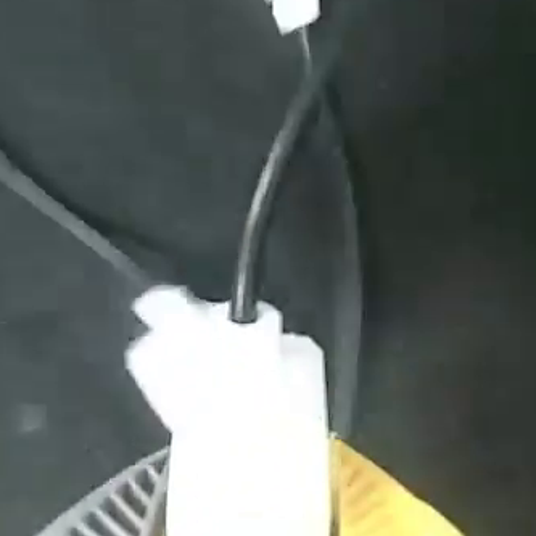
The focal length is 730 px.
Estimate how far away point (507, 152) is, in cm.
16.7
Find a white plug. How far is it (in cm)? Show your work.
Position in the image: (237, 390)
Edges: (168, 500), (329, 489)
Span in the image = sqrt((329 - 168)**2 + (500 - 489)**2) = 161 px
Real span ~ 2.4 cm
Depth = focal length * real span / span in the image = 730 * 2.4 / 161 = 10.9 cm
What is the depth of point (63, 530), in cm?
10.2
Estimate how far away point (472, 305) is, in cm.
17.6
